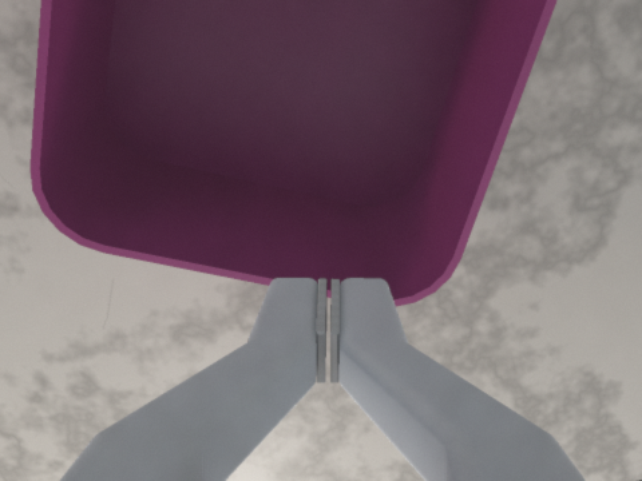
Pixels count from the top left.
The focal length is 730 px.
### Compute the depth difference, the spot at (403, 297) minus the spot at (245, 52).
-3.3 centimeters

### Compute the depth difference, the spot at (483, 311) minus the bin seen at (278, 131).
3.9 centimeters

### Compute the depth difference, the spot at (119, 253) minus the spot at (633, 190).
-6.9 centimeters

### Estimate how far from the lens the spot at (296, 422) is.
32.6 centimeters

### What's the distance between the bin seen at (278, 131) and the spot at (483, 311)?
11.4 centimeters

